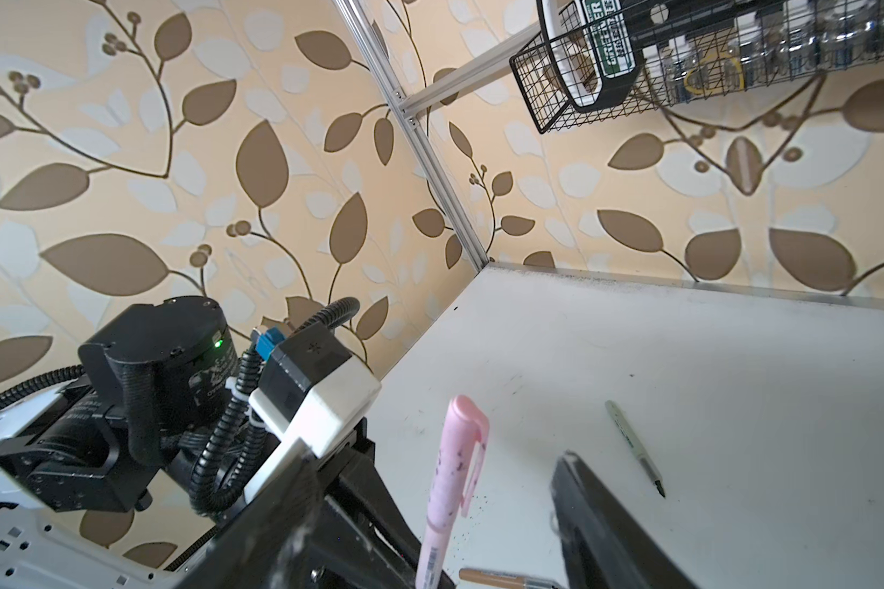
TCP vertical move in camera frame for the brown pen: Down.
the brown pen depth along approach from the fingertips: 153 mm.
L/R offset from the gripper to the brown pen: 74 mm to the right.
